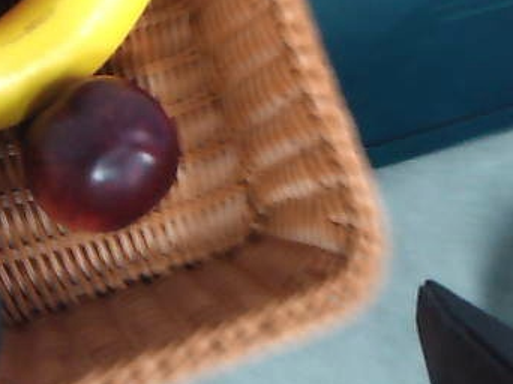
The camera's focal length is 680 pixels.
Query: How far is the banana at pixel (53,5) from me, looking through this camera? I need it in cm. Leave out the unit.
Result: 27.6
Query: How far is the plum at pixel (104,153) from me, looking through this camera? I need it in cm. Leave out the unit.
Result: 24.4
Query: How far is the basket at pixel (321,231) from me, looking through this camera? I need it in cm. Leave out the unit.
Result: 27.8
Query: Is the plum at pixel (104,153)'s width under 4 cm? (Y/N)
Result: N.
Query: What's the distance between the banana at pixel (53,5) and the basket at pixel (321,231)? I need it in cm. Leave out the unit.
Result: 14.3
